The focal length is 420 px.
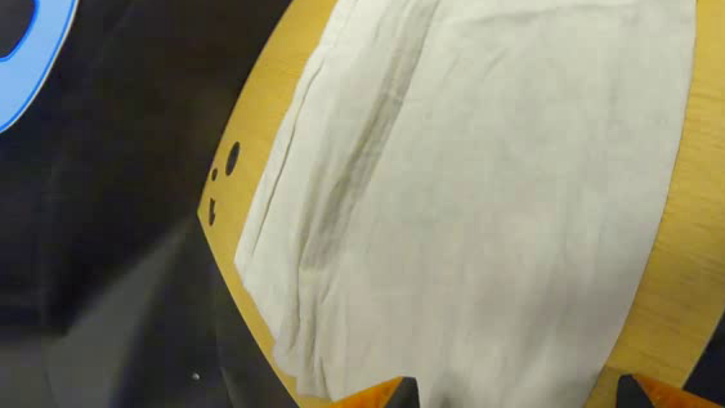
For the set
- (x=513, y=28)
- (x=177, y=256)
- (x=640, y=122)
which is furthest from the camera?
(x=177, y=256)

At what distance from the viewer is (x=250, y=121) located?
1.886ft

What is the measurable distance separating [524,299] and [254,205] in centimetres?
35.4

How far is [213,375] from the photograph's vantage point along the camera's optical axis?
2.020 feet

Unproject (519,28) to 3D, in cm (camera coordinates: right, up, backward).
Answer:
(8.4, 11.8, -21.0)

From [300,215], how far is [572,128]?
20.7cm

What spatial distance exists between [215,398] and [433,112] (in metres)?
0.612

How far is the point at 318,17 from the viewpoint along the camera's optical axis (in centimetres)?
49.3

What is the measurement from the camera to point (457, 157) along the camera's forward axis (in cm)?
22.5

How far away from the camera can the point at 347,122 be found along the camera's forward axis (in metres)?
0.296

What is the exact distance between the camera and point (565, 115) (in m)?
0.176

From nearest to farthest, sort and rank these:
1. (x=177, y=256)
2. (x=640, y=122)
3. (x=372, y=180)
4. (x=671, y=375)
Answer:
(x=671, y=375)
(x=640, y=122)
(x=372, y=180)
(x=177, y=256)

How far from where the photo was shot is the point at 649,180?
0.450 feet

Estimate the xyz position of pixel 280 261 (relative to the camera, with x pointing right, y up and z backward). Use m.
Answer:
(-0.079, -0.059, -0.376)

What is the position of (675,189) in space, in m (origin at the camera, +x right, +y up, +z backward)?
(0.121, 0.006, -0.128)

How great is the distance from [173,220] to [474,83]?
644 millimetres

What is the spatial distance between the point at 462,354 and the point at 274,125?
38.2cm

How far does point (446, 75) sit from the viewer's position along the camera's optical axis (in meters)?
0.250

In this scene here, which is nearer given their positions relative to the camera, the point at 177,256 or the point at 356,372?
the point at 356,372

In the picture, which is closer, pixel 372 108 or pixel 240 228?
pixel 372 108

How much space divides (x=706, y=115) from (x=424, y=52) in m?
0.198

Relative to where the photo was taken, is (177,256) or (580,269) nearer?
(580,269)

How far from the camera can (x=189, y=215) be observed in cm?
72.9
